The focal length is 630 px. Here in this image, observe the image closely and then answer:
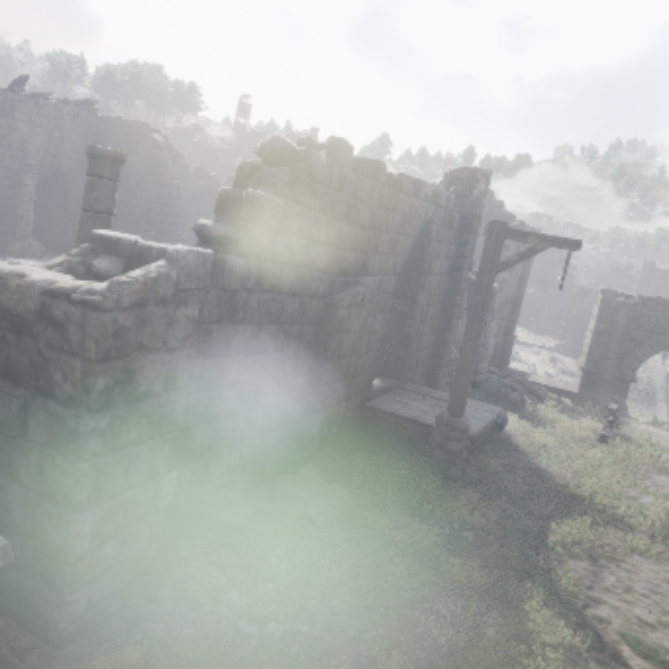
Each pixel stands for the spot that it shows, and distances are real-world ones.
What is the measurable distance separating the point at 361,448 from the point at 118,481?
723cm

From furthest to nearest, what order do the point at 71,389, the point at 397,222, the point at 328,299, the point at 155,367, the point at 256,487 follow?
the point at 397,222
the point at 328,299
the point at 256,487
the point at 155,367
the point at 71,389

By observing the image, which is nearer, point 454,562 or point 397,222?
point 454,562

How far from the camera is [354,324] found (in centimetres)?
1086

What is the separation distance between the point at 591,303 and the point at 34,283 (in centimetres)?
5981

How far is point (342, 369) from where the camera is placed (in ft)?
36.0

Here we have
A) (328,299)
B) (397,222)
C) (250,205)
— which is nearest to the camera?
(250,205)

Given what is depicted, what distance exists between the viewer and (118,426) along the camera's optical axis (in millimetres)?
5479

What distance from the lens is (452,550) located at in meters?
9.24

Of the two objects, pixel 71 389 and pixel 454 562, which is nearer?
pixel 71 389

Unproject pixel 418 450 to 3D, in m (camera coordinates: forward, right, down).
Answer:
(13.50, 1.69, 2.38)

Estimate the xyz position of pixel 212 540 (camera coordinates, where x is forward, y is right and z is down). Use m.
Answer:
(7.80, -1.54, 2.54)

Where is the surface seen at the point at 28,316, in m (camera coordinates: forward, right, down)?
(5.27, -2.71, -0.16)

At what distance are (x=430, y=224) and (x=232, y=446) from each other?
27.3 feet

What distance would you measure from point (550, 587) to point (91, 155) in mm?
8609

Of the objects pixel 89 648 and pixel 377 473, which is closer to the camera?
pixel 89 648

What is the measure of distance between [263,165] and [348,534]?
529cm

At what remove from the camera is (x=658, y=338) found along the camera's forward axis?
2941 centimetres

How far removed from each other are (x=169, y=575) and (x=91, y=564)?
1.53 m

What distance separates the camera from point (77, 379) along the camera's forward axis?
5138 mm

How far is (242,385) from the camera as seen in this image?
26.9ft

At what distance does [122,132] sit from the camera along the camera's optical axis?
96.6 ft

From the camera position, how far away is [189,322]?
6.10 meters
